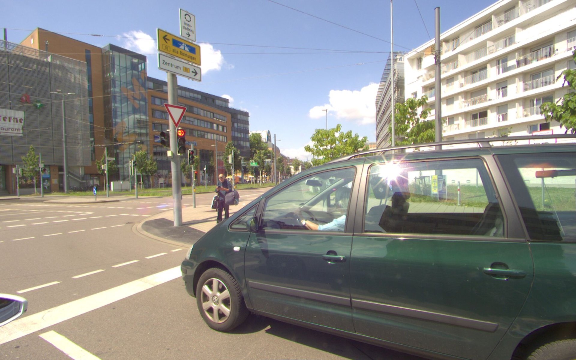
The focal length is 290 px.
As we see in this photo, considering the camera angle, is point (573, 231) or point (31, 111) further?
point (31, 111)

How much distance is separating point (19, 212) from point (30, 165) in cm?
3655

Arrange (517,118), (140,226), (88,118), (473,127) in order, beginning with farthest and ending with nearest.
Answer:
(88,118) > (473,127) > (517,118) > (140,226)

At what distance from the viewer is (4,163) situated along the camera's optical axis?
46.4 m

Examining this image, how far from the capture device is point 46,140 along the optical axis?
51.0m

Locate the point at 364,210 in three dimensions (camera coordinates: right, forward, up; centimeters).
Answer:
(58, 225, -18)

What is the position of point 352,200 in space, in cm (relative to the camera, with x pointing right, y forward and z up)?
(57, 261, -13)

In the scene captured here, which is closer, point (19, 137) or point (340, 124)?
point (340, 124)

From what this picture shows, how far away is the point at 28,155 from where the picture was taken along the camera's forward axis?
1923 inches

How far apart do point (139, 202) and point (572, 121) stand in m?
23.3

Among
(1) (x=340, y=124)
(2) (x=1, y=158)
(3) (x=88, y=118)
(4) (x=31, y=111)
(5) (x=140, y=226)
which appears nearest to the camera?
(5) (x=140, y=226)

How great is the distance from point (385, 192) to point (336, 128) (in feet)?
81.6

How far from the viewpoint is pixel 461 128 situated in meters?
40.9

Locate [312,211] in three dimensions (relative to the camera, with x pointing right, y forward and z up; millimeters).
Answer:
(337, 4120, -351)

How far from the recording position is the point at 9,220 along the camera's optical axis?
1173 centimetres

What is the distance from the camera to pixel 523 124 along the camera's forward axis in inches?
1329

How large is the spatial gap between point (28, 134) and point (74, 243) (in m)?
56.7

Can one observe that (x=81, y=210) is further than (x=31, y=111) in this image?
No

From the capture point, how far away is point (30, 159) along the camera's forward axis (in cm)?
4294

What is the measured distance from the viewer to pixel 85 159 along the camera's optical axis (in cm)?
5589

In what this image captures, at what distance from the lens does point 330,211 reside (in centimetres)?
401

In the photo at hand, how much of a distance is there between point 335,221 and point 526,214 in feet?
7.67

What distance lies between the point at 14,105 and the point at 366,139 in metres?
55.3
